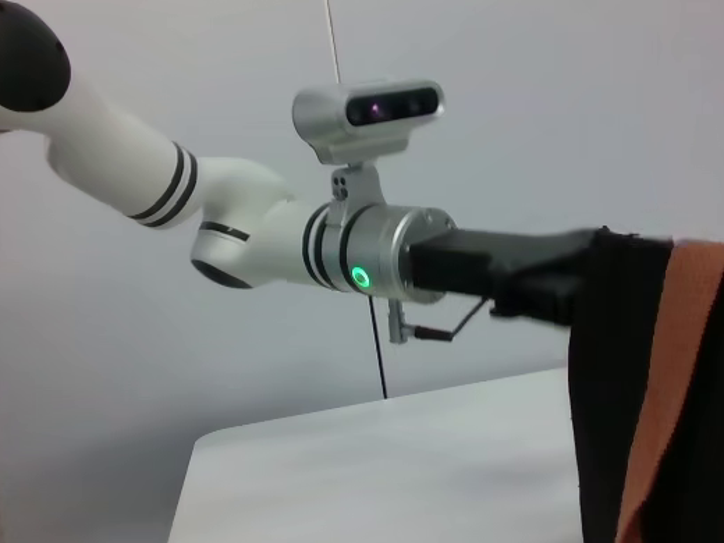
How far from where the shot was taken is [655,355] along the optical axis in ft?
0.993

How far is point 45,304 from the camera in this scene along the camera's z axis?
2.714 feet

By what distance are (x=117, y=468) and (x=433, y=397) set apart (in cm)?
32.5

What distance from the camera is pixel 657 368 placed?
302 mm

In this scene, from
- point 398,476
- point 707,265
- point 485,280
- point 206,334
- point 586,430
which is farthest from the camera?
point 206,334

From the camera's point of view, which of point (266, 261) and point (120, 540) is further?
point (120, 540)

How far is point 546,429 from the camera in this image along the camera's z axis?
0.690 meters

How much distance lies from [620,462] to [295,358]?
0.561 m

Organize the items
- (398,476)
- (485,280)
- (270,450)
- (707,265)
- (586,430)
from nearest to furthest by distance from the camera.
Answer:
(707,265), (586,430), (485,280), (398,476), (270,450)

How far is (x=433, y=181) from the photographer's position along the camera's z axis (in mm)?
839

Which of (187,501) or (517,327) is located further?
(517,327)

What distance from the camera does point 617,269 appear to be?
1.047 feet

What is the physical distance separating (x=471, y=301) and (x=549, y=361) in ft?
0.344

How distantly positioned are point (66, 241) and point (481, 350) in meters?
0.423

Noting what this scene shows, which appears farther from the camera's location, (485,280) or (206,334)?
(206,334)

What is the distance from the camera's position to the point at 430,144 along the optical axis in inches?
32.82

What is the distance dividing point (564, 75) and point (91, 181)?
0.508 meters

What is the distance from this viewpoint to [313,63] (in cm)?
81.2

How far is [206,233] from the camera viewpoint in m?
0.573

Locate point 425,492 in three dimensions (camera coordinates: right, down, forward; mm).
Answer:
(45, 157, 601)

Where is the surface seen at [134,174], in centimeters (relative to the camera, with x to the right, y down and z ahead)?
(-13.7, -5.8, 51.4)

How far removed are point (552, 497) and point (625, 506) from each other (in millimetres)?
260

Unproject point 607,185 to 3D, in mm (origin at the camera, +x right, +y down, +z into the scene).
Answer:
(250, -87, 855)
